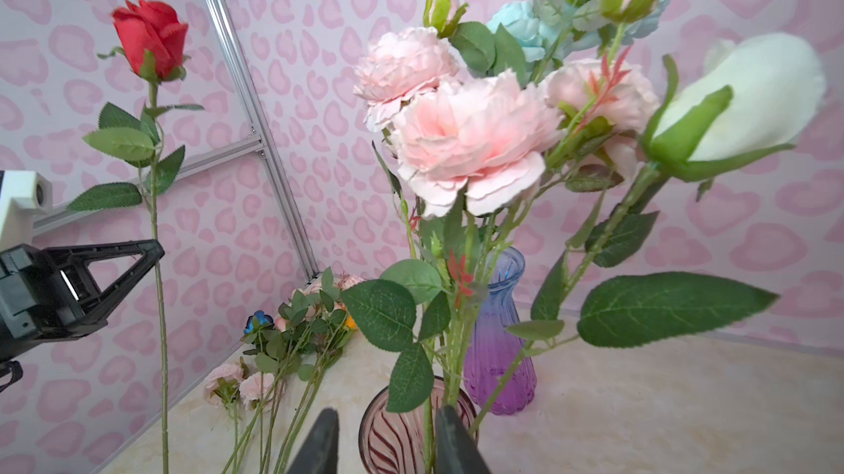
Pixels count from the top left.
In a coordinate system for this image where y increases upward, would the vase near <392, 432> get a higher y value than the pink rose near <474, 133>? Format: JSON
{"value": "no"}
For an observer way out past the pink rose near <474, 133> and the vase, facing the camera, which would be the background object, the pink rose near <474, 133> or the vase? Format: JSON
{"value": "the pink rose"}
